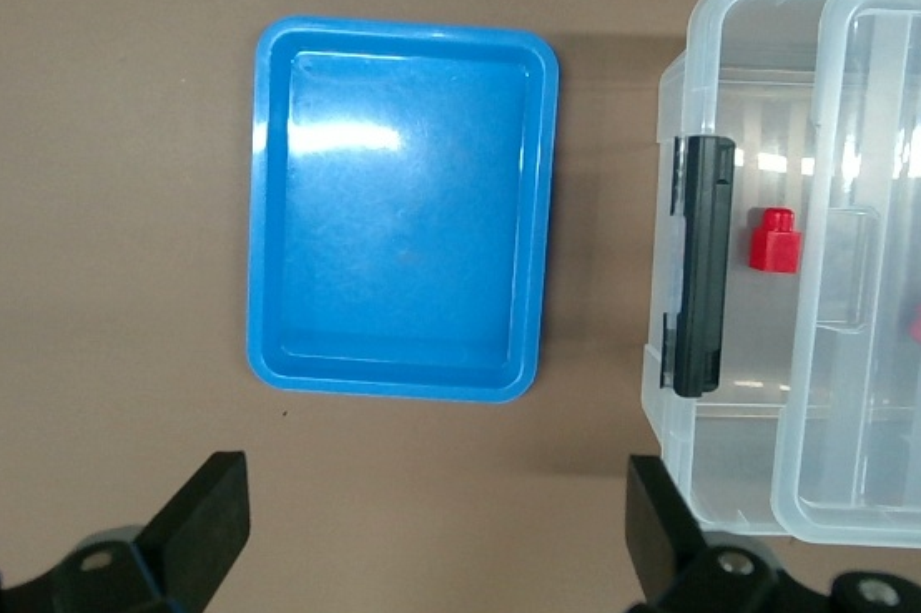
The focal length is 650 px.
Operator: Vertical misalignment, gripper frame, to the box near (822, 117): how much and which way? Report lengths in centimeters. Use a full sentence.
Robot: In the wrist camera image, the vertical offset of the box near (822, 117) from the gripper's pointing line is 12.8 cm up.
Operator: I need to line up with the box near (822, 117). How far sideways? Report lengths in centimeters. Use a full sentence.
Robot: The lateral offset of the box near (822, 117) from the gripper fingertips is 24.4 cm to the right.
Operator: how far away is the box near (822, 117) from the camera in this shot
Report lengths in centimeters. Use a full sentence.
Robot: From the viewpoint of this photo, the box near (822, 117) is 43.5 cm away.
